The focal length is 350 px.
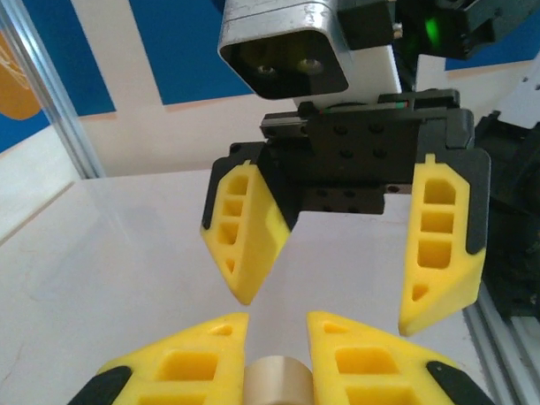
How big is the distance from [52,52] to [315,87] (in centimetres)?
76.8

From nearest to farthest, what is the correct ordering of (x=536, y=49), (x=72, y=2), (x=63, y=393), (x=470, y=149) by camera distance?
(x=470, y=149), (x=63, y=393), (x=536, y=49), (x=72, y=2)

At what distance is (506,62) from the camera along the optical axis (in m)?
0.564

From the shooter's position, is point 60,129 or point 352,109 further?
point 60,129

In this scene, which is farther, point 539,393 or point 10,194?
point 10,194

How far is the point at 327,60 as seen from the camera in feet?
0.392

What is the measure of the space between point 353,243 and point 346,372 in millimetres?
390

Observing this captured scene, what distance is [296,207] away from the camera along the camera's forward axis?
21.3 centimetres

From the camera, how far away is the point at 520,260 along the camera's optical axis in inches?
14.05

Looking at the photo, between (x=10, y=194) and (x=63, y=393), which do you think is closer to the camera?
(x=63, y=393)

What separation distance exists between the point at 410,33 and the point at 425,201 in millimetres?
138

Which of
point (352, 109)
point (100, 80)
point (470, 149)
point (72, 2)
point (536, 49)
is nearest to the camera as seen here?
point (470, 149)

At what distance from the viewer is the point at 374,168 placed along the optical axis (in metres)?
0.174

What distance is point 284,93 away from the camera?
0.143 meters

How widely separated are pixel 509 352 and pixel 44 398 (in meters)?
0.438

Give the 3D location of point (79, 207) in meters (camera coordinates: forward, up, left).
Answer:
(0.679, -0.010, 0.372)

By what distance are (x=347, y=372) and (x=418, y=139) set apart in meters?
0.099

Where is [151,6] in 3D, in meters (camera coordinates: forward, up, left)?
(0.620, 0.354, 0.214)

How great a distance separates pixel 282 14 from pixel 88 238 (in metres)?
0.570

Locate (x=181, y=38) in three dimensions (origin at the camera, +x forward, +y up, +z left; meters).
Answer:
(0.640, 0.305, 0.164)

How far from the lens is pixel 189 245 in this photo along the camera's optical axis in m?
0.513

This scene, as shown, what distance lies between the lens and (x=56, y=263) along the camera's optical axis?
0.534 m

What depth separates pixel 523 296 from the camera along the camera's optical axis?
0.331 m
